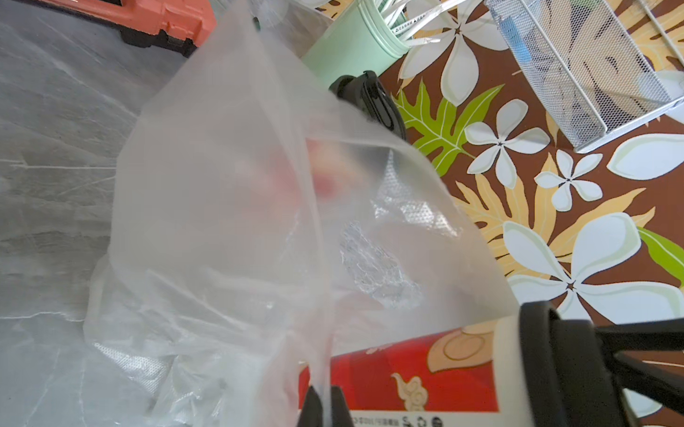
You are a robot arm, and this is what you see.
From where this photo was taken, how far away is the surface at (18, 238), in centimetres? 20.7 cm
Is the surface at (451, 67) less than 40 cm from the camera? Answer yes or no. No
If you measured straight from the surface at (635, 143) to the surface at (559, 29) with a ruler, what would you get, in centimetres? 21.4 cm
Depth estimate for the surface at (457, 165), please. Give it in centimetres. 69.7 cm
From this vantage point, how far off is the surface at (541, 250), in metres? 0.619 m
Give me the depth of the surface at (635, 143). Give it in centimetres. 52.8 cm
